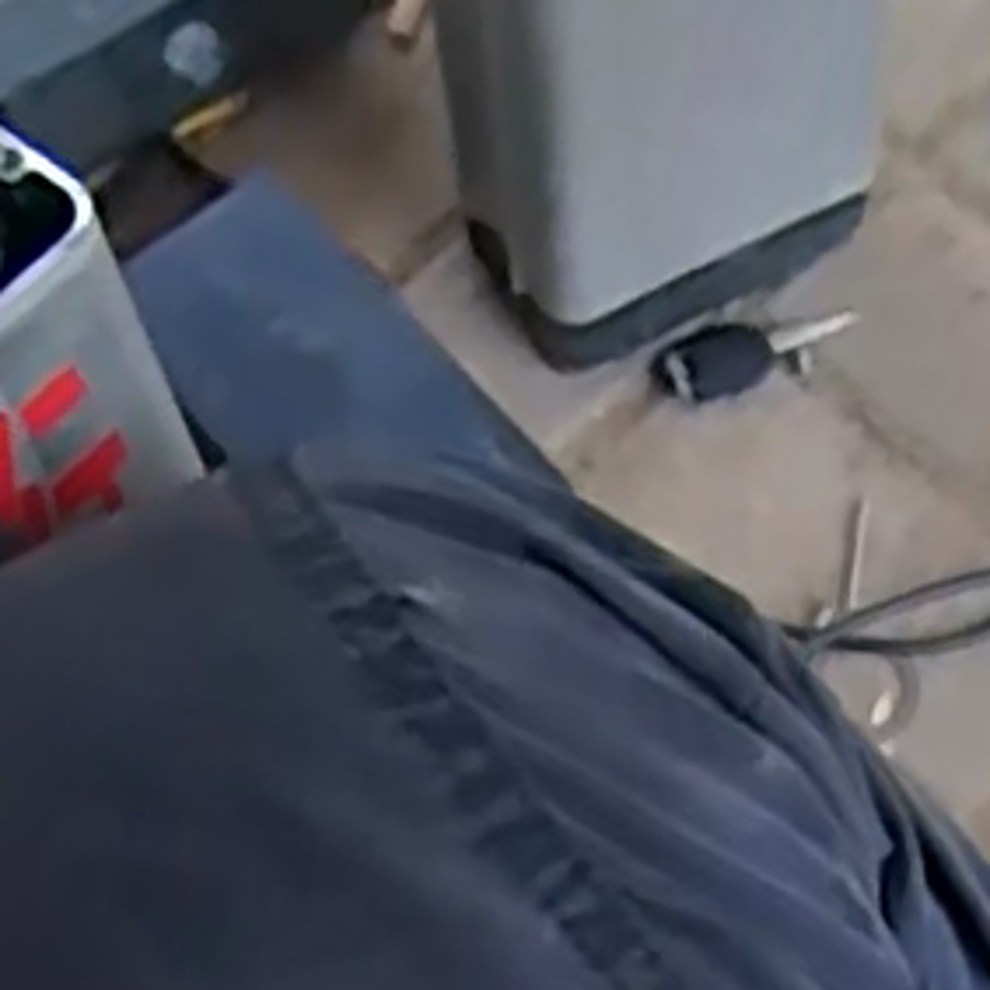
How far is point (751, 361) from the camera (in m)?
0.721
